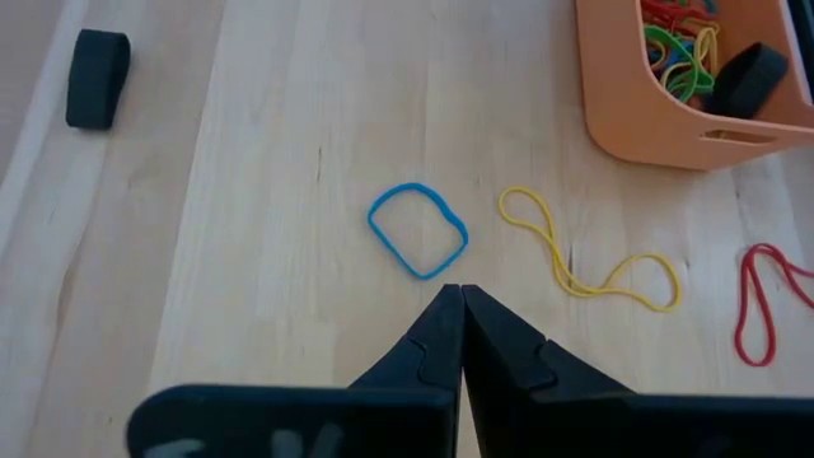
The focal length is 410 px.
[request] If someone blew on the small black block at (99, 64) from the side facing the middle of the photo, which way would it drift in the image, left or right?
(A) left (B) right
[reply] A
[request] Which direction, left or right, would a camera pan that heads toward the small black block at (99, 64)?
(A) left (B) right
[reply] A
